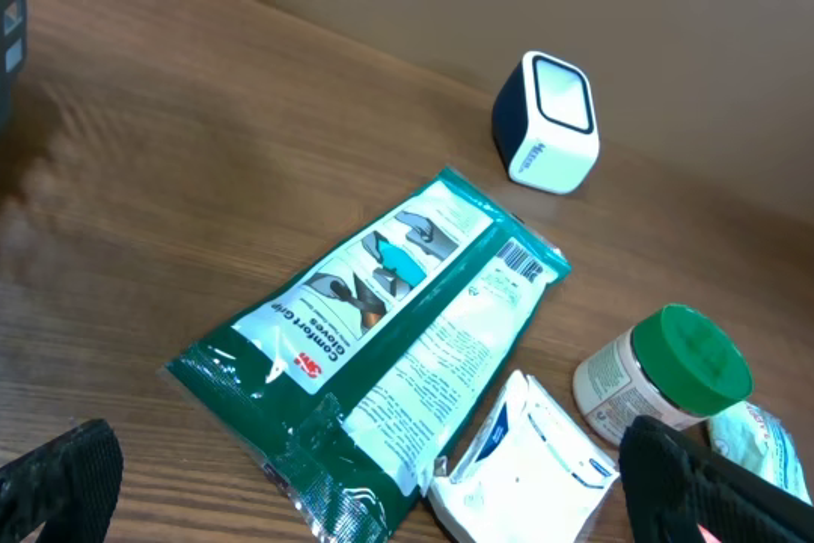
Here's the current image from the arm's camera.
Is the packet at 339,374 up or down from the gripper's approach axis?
To aim directly at the packet at 339,374, the end effector must shift, in its own frame, down.

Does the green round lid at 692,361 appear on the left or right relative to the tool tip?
Going by the photo, right.

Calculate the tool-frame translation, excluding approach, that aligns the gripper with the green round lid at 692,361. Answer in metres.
Move the gripper 0.189 m right and 0.101 m down.

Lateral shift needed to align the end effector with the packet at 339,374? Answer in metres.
Roughly 0.018 m left for the packet at 339,374.

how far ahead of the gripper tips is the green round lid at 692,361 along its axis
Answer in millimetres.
164 mm from the fingertips.

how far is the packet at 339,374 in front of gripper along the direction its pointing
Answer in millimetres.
Roughly 148 mm ahead of the tips.

